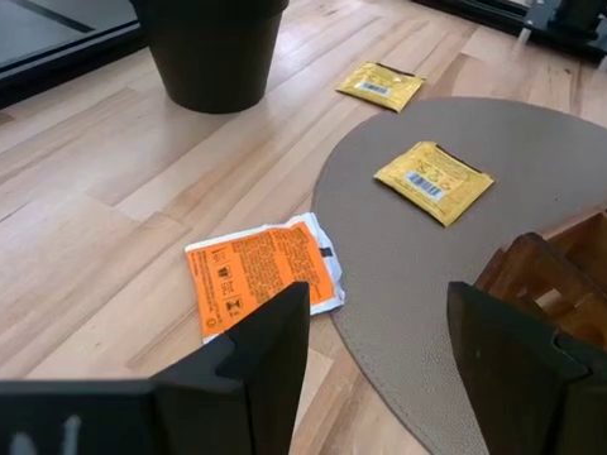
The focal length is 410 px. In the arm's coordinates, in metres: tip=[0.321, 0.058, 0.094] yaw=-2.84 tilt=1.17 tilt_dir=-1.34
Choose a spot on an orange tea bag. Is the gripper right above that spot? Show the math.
Orange tea bag: at (262, 271)
Spot straight below the gripper: (327, 440)
Error right in the picture ≈ -0.040 m
Error up in the picture ≈ 0.079 m
Picture right, in the arm's axes = (cos(yaw), sin(yaw)) = (cos(-2.84), sin(-2.84)) = (-0.955, -0.297)
Picture up, in the arm's axes = (-sin(yaw), cos(yaw)) = (0.297, -0.955)
Move = error right × picture right + error up × picture up = -0.040 × (-0.955, -0.297) + 0.079 × (0.297, -0.955) = (0.062, -0.064) m
Goal = tip + move = (0.321, 0.058) + (0.062, -0.064) = (0.383, -0.006) m
Length of the move = √(0.062² + (-0.064)²) = 0.089 m
Lined up (within 0.02 m)? 0.089 ≥ 0.02, so no
